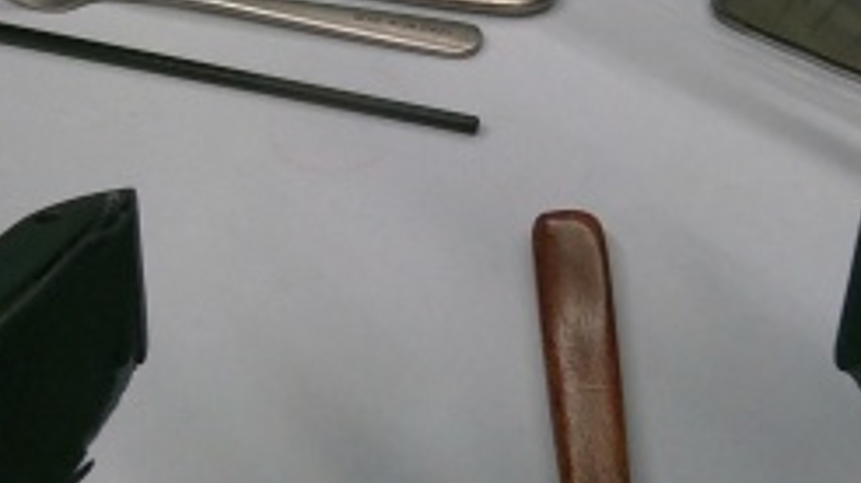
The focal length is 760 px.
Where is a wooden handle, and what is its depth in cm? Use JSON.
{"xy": [582, 386], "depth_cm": 14.5}
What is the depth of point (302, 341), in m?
0.16
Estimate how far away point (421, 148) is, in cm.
19.4
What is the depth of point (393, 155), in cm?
19.3
